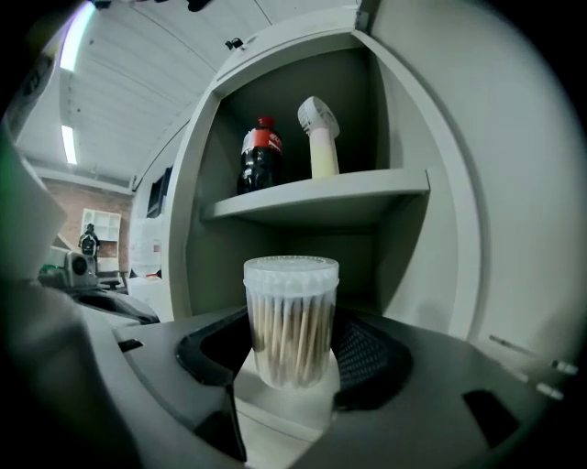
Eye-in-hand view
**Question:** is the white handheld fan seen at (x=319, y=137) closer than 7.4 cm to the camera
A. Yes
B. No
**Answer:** B

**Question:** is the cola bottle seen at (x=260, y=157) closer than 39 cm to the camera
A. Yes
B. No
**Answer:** A

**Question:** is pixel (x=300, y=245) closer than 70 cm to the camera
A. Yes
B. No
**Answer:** A

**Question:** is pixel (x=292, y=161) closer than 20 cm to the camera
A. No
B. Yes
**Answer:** A

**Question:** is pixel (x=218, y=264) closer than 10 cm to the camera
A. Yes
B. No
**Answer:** B

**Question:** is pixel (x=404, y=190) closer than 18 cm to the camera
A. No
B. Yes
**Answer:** B

